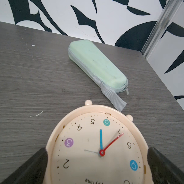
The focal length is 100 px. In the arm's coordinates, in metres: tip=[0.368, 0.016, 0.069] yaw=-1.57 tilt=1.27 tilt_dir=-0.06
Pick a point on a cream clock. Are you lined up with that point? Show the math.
Cream clock: at (97, 143)
Going straight down, the gripper lands at: (92, 160)
Offset right in the image ≈ 0.006 m
Offset up in the image ≈ 0.018 m
Image right, in the arm's axes = (cos(yaw), sin(yaw)) = (cos(-1.57), sin(-1.57)) = (0.001, -1.000)
Image up, in the arm's axes = (-sin(yaw), cos(yaw)) = (1.000, 0.001)
Move = offset right × image right + offset up × image up = 0.006 × (0.001, -1.000) + 0.018 × (1.000, 0.001) = (0.018, -0.006) m
Goal = tip + move = (0.368, 0.016) + (0.018, -0.006) = (0.386, 0.010) m
Length of the move = √(0.018² + (-0.006)²) = 0.019 m
Lined up (within 0.02 m)? 0.019 < 0.02, so yes
